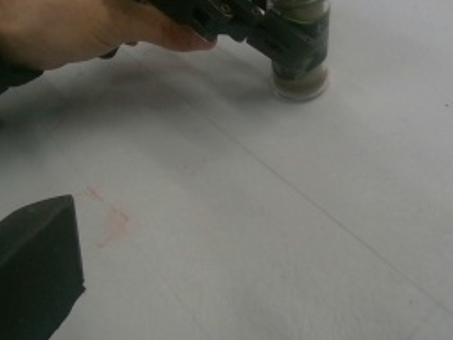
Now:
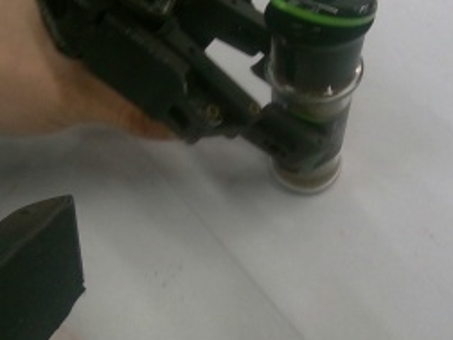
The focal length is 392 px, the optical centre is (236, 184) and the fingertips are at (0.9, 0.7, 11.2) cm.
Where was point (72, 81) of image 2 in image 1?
[116, 5]
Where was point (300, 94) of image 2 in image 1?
[289, 0]
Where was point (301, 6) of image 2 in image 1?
out of view
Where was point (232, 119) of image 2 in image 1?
[240, 19]
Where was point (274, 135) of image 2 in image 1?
[272, 34]
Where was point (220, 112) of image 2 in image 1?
[231, 10]
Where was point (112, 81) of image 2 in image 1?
out of view
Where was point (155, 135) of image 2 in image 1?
[181, 45]
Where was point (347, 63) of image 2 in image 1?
out of view
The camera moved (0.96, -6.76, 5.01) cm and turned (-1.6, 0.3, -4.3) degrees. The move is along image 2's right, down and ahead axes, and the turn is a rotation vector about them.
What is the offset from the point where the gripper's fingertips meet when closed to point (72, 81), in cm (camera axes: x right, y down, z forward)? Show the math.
In image 1: (116, 5)
Lens distortion: small
Corrected for the turn = (116, 5) rotated by (1.6, -0.3, 4.3) degrees = (126, -17)
Disparity in y = -17 - 81 = -98 px
Pixels from centre = -17 - 184 = -201 px
Depth = (focal length * move down - pixels from centre * move ahead) / disparity = (392 * (-6.76) - (-201) * 5.01) / (-98) = (-2649.92 - (-1007.01)) / (-98) = -1642.91 / (-98) = 16.8 cm
Right of the camera = (x - centre x) * depth / focal length = (72 - 236) * 16.8 / 392 = -7.0 cm
Down from the camera = (y - centre y) * depth / focal length = (81 - 184) * 16.8 / 392 = -4.4 cm
From the fingertips = (right, down, depth) - fingertips = (-7.0, -4.4, 16.8) - (0.9, 0.7, 11.2) = (-7.9, -5.1, 5.6) cm
Between the fingers? no
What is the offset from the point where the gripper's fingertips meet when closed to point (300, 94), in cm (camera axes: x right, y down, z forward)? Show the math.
In image 1: (289, 0)
Lens distortion: small
Corrected for the turn = (289, 0) rotated by (1.6, -0.3, 4.3) degrees = (302, -9)
Disparity in y = -9 - 94 = -103 px
Pixels from centre = -9 - 184 = -193 px
Depth = (focal length * move down - pixels from centre * move ahead) / disparity = (392 * (-6.76) - (-193) * 5.01) / (-103) = (-2649.92 - (-966.93)) / (-103) = -1682.99 / (-103) = 16.3 cm
Right of the camera = (x - centre x) * depth / focal length = (300 - 236) * 16.3 / 392 = 2.7 cm
Down from the camera = (y - centre y) * depth / focal length = (94 - 184) * 16.3 / 392 = -3.7 cm
From the fingertips = (right, down, depth) - fingertips = (2.7, -3.7, 16.3) - (0.9, 0.7, 11.2) = (1.8, -4.4, 5.1) cm
Between the fingers? no
